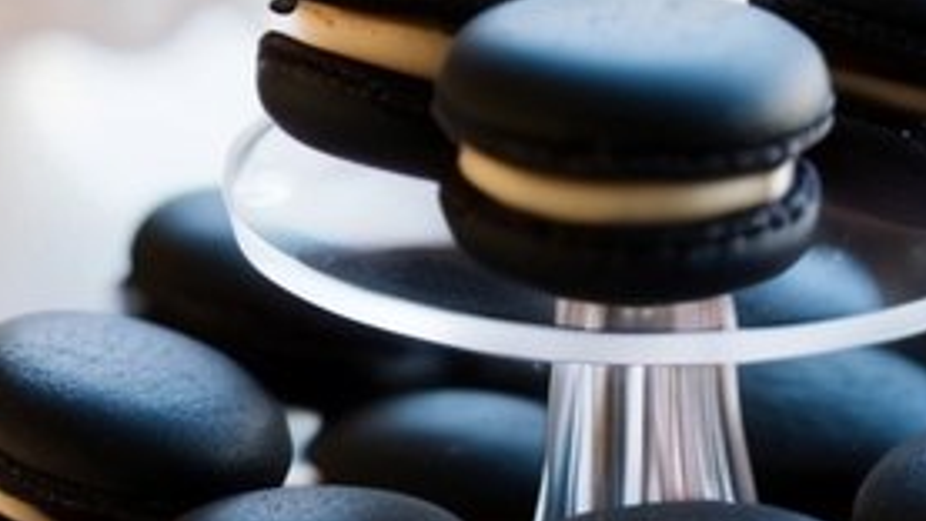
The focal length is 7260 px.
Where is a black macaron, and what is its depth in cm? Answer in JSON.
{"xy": [630, 145], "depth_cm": 80.9}
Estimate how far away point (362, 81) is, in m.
0.85
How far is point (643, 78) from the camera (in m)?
0.81
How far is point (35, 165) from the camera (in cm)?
137.9
